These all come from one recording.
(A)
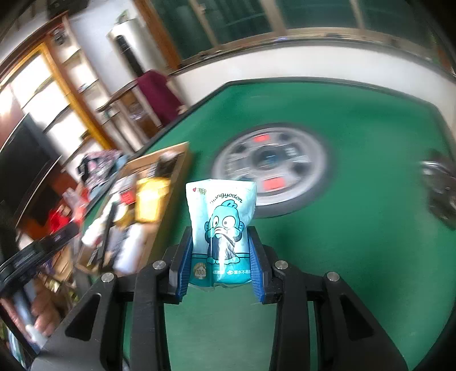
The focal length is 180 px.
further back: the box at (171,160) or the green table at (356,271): box
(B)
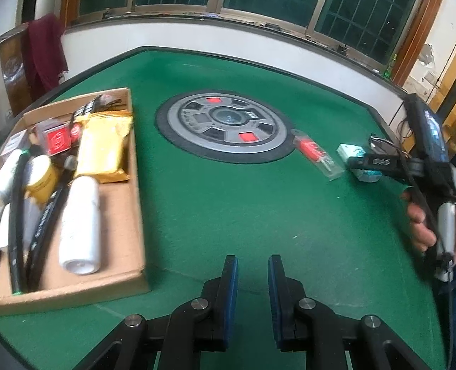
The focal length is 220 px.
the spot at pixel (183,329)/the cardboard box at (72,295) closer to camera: spot at pixel (183,329)
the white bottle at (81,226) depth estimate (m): 0.133
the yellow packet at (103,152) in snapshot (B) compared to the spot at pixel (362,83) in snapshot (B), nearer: yellow packet at (103,152) in snapshot (B)
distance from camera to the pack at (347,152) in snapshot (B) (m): 0.295
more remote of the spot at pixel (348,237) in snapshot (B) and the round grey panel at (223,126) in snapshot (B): round grey panel at (223,126) in snapshot (B)
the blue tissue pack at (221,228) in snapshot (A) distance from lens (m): 0.105
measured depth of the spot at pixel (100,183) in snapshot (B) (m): 0.196
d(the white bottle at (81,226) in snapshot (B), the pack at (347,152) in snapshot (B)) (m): 0.341
